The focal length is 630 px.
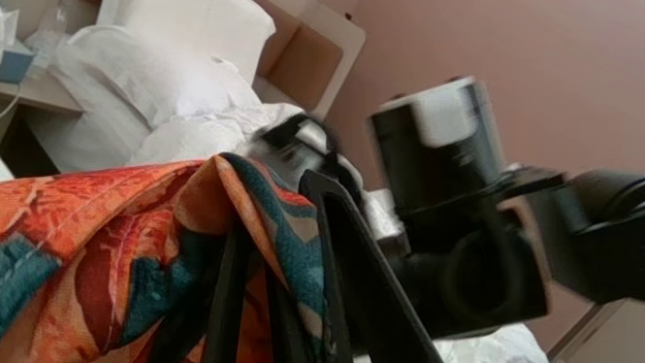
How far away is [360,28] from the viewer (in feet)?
9.146

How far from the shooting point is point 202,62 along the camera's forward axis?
1944 millimetres

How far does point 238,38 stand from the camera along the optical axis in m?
2.368

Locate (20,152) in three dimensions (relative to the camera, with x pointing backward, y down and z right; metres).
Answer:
(-1.817, -0.092, -0.924)

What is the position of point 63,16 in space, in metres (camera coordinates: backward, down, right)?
(-1.976, -0.539, -0.846)

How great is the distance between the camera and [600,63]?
2588mm

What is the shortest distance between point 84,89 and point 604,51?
1.948 metres

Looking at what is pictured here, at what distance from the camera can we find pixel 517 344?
1.606 meters

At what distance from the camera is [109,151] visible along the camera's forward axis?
1.652 m

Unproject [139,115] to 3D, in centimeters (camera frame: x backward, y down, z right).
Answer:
(-164.9, -17.8, -49.7)

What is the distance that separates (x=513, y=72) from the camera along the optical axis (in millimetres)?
2723

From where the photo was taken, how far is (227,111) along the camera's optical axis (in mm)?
1813

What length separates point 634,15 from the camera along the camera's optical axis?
8.346ft

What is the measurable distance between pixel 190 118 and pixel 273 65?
1.329 meters
